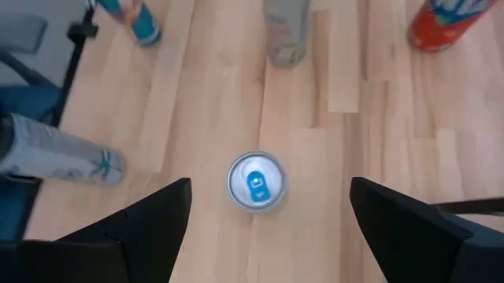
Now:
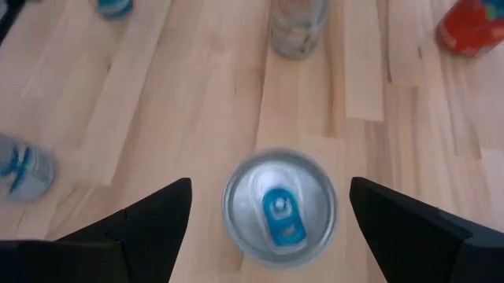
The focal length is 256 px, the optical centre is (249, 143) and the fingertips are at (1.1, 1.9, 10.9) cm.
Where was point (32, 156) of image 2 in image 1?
[111, 156]
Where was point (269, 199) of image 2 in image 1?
[250, 178]
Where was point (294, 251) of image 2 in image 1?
[264, 203]
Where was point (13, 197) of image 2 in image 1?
[104, 183]
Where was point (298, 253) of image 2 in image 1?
[265, 205]
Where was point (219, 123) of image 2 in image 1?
[231, 123]
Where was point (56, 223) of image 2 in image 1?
[130, 200]
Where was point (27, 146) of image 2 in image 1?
[107, 149]
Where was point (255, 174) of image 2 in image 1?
[243, 165]
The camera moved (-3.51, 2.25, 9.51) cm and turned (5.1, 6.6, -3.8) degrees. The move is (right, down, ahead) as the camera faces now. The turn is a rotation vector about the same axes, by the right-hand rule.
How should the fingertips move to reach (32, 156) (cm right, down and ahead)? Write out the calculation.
Same point in image 1: (111, 156)
Lens distortion: small
With the camera's turn undone = (111, 156) rotated by (-5.1, -6.6, 3.8) degrees = (68, 170)
Shift in x = 68 - 32 = 36 px
Pixels from centre = 68 - 249 = -181 px
Depth = (focal length * move right - pixels from centre * move ahead) / shift = (256 * (-3.51) - (-181) * 9.51) / 36 = (-898.56 - (-1721.31)) / 36 = 822.75 / 36 = 22.9 cm
Right of the camera ≈ -19.7 cm
Down from the camera ≈ 1.2 cm
From the fingertips = (right, down, depth) - fingertips = (-19.7, 1.2, 22.9) - (1.1, 1.9, 10.9) = (-20.8, -0.7, 12.0) cm
Between the fingers? no
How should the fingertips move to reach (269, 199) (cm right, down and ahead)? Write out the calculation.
Same point in image 1: (250, 178)
Lens distortion: small
With the camera's turn undone = (250, 178) rotated by (-5.1, -6.6, 3.8) degrees = (217, 201)
Shift in x = 217 - 269 = -52 px
Pixels from centre = 217 - 249 = -32 px
Depth = (focal length * move right - pixels from centre * move ahead) / shift = (256 * (-3.51) - (-32) * 9.51) / (-52) = (-898.56 - (-304.32)) / (-52) = -594.24 / (-52) = 11.4 cm
Right of the camera = (x - centre x) * depth / focal length = (269 - 249) * 11.4 / 256 = 0.9 cm
Down from the camera = (y - centre y) * depth / focal length = (199 - 143) * 11.4 / 256 = 2.5 cm
From the fingertips = (right, down, depth) - fingertips = (0.9, 2.5, 11.4) - (1.1, 1.9, 10.9) = (-0.2, 0.6, 0.5) cm
Between the fingers? yes
